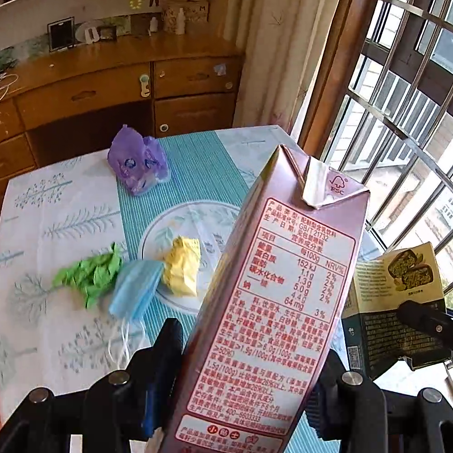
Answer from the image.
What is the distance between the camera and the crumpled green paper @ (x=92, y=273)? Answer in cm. About 33.0 cm from the camera.
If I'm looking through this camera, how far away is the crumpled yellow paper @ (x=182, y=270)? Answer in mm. Roughly 344 mm.
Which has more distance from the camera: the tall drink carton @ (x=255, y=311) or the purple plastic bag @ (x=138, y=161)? Looks like the purple plastic bag.
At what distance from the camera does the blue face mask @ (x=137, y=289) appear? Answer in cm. Its depth is about 33.5 cm.
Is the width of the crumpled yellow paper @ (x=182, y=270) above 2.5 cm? yes
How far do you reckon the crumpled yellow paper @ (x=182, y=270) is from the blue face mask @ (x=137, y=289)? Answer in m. About 0.062 m, straight-line.
